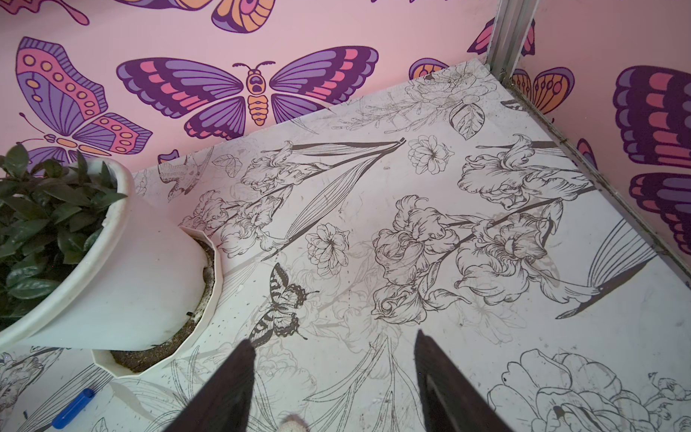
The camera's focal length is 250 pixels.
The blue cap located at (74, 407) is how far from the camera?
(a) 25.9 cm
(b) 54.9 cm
(a) 25.9 cm
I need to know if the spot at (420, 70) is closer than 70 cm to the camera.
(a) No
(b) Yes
(b) Yes
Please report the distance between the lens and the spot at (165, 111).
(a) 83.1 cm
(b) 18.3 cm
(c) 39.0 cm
(c) 39.0 cm
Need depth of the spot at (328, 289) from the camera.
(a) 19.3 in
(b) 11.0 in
(b) 11.0 in
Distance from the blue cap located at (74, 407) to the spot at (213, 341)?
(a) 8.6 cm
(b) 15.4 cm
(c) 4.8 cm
(b) 15.4 cm
